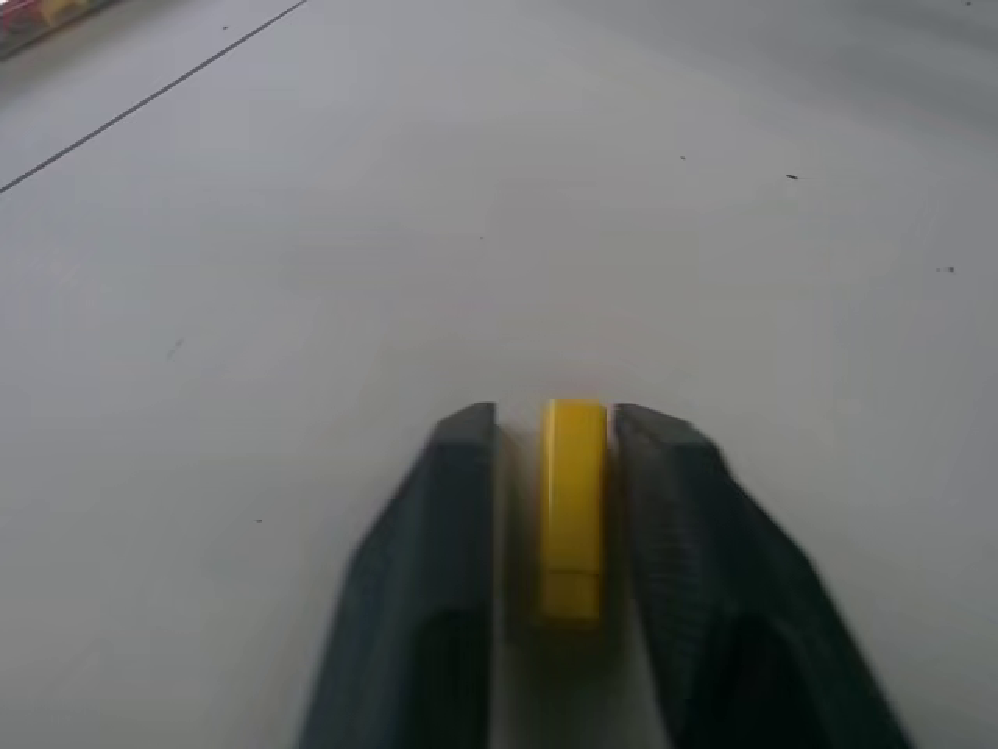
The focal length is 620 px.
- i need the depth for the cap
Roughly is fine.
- 9 cm.
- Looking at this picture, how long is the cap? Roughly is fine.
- 3 cm.
